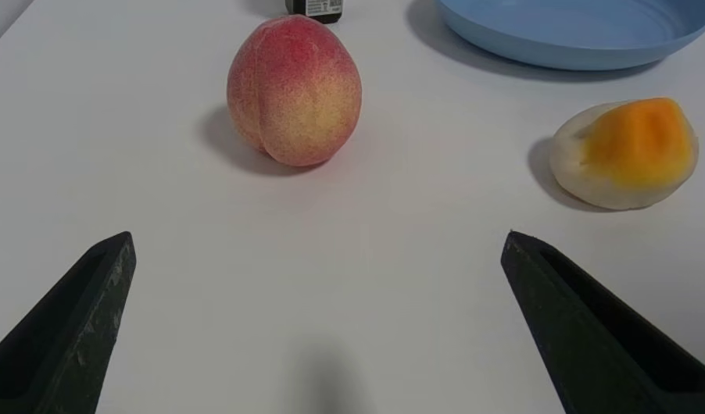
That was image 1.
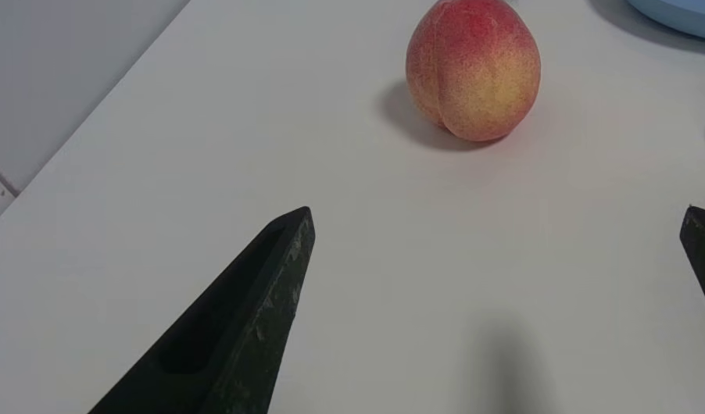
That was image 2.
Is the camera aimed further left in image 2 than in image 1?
yes
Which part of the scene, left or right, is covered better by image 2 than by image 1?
left
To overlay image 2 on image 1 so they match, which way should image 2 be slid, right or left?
left
